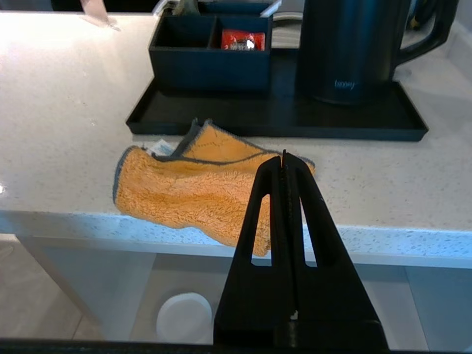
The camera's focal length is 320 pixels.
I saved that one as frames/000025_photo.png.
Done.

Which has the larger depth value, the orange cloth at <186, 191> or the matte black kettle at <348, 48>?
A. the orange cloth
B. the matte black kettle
B

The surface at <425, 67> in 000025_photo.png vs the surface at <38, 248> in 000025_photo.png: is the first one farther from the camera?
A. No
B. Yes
B

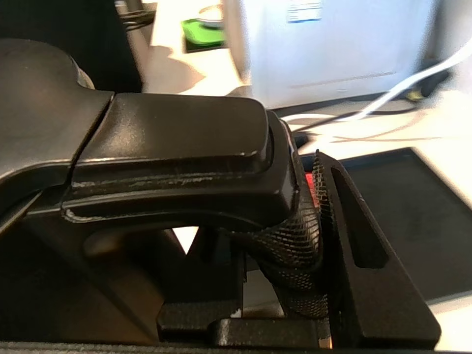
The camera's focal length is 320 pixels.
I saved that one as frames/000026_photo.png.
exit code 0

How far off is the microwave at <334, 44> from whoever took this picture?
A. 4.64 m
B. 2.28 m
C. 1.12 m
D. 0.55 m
D

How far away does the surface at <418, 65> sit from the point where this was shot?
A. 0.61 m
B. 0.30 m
A

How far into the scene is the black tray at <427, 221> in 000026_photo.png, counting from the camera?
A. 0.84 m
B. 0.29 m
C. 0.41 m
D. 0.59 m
C

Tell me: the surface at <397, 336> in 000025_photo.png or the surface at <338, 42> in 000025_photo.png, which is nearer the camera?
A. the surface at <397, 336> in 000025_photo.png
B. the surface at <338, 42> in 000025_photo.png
B

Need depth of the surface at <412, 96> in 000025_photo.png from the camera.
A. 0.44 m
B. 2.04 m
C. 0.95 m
A

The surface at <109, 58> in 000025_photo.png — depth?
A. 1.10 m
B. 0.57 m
B

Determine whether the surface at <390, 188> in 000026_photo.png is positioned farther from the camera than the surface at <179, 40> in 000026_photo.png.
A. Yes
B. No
B

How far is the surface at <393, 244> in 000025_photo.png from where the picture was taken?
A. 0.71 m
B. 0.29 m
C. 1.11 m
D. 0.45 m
B

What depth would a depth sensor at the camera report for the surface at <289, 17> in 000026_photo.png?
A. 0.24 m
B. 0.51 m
B

